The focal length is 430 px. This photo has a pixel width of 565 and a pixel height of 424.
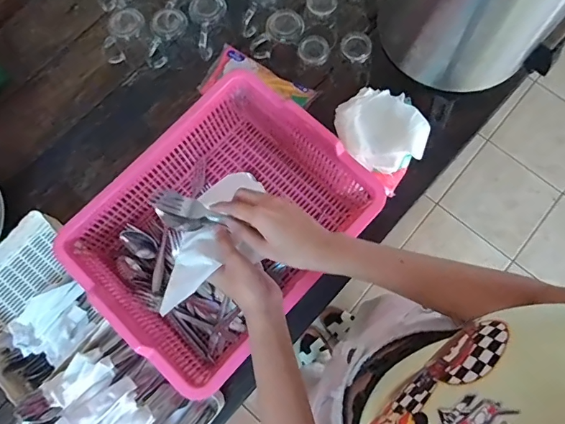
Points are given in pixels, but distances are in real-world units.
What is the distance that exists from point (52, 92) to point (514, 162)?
135.8 cm

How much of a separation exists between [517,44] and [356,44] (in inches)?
9.36

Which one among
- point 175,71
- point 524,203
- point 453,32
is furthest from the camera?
point 524,203

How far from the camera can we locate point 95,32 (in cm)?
82.1

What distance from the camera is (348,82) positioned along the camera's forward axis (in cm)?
74.8

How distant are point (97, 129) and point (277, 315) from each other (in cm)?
52.0

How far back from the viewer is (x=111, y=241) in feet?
2.17

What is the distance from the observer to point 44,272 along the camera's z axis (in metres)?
0.70

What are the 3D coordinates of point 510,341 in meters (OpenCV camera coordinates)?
(0.129, 0.073, 0.241)

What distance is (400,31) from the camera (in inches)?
27.15

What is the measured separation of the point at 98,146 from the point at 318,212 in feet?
1.34

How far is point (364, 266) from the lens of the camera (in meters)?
0.44

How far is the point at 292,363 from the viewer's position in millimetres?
438

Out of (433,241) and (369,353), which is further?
(433,241)

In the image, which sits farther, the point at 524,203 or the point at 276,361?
the point at 524,203

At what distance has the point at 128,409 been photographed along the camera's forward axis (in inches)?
22.91

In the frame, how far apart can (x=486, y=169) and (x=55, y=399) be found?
135.5 centimetres

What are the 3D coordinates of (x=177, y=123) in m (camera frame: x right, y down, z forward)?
(-0.178, -0.149, 0.721)

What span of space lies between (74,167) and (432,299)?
0.63 meters

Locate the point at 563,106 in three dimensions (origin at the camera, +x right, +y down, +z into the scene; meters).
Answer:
(0.965, -0.362, 1.468)

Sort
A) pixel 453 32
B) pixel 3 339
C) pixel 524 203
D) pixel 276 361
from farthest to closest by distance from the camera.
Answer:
1. pixel 524 203
2. pixel 3 339
3. pixel 453 32
4. pixel 276 361

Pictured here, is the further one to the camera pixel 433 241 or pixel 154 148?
pixel 433 241

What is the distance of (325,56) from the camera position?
0.69 m
